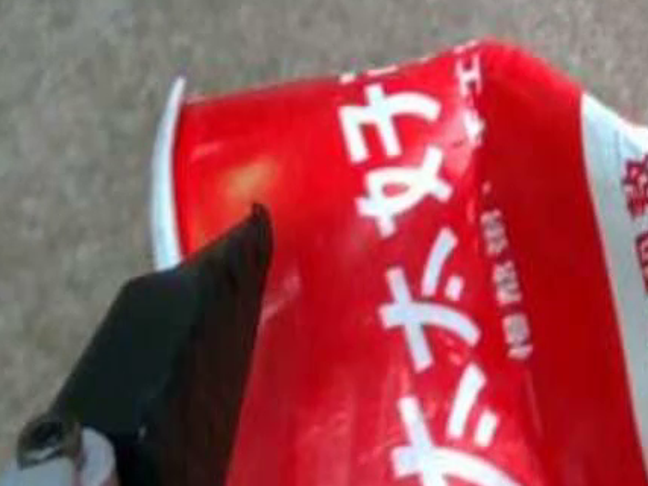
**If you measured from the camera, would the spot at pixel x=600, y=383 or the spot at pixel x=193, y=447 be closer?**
The spot at pixel x=193, y=447 is closest.

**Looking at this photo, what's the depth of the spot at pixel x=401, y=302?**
It's about 14.7 cm away.

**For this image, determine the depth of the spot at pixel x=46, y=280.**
Roughly 17.2 cm.

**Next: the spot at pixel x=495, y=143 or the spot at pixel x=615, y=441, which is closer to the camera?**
That's the spot at pixel x=615, y=441.

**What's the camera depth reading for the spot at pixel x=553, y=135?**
13.6 cm from the camera.

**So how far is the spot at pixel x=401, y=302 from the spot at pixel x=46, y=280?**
Approximately 8.0 cm.

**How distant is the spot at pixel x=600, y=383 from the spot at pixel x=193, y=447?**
Around 7.1 cm, point to point.

